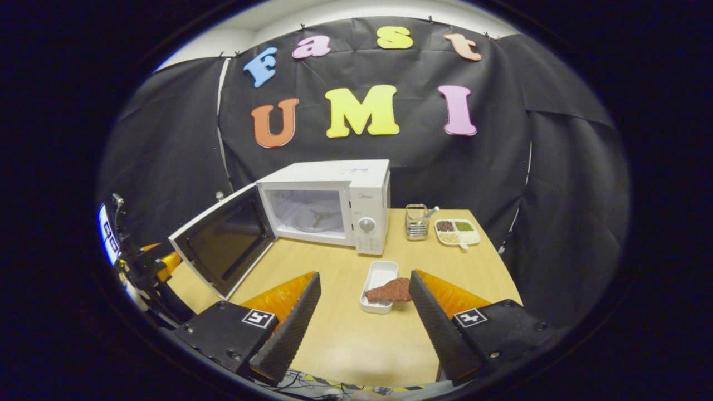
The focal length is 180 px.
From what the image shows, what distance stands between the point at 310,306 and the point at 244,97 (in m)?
1.292

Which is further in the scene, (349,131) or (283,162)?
(283,162)

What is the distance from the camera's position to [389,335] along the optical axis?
0.258 m

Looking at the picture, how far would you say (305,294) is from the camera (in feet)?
0.337

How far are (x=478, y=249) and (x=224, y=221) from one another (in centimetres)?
76.7

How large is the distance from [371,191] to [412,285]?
0.301 metres

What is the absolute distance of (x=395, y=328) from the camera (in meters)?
0.272

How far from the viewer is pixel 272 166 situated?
36.88 inches

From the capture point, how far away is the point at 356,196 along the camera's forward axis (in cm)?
42.3

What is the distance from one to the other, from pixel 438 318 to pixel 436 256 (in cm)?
45.8

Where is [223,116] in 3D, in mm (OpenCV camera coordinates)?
(-949, -703, 816)

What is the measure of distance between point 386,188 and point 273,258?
43.1 cm

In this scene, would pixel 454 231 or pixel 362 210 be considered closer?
pixel 362 210

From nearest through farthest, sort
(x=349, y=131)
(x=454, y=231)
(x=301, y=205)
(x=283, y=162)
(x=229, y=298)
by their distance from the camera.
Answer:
(x=229, y=298) < (x=454, y=231) < (x=301, y=205) < (x=349, y=131) < (x=283, y=162)

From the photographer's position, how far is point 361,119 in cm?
78.0

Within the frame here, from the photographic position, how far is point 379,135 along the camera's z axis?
791 mm

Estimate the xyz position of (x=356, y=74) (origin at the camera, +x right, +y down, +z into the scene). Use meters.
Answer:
(-0.012, -0.754, 0.672)

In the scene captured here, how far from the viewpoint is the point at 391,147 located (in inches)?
31.52

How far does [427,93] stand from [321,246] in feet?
2.912

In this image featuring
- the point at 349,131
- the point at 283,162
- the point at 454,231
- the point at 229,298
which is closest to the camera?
the point at 229,298

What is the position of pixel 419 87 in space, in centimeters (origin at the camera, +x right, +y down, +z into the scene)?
(29.0, -64.2, 64.5)

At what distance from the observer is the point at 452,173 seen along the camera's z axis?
0.777 meters
